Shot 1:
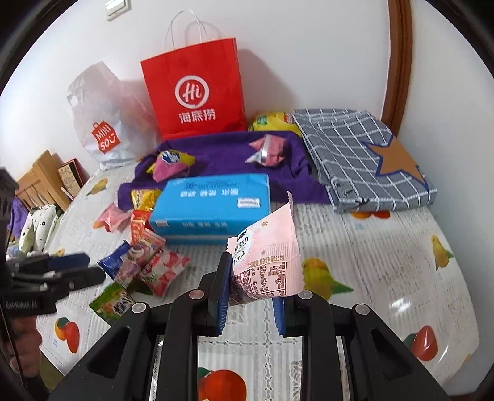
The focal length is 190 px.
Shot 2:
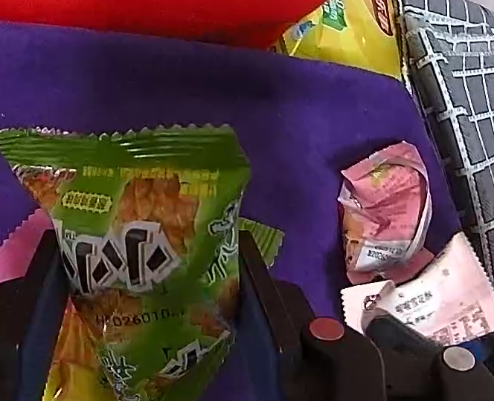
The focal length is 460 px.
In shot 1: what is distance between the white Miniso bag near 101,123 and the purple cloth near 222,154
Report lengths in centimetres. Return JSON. {"answer_cm": 35.0}
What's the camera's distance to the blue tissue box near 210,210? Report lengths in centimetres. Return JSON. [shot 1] {"answer_cm": 22.1}
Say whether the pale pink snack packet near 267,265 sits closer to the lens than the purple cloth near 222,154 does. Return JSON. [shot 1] {"answer": true}
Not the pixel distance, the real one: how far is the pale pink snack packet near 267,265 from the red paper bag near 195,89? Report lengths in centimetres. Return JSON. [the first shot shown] {"answer_cm": 43.1}
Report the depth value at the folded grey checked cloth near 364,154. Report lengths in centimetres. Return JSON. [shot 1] {"answer_cm": 35.4}
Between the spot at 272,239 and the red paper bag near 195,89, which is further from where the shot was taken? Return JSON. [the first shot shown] {"answer": "red paper bag near 195,89"}
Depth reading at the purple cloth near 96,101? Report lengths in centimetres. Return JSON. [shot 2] {"answer_cm": 20.6}
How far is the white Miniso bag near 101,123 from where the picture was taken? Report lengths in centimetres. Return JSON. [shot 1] {"answer_cm": 34.5}
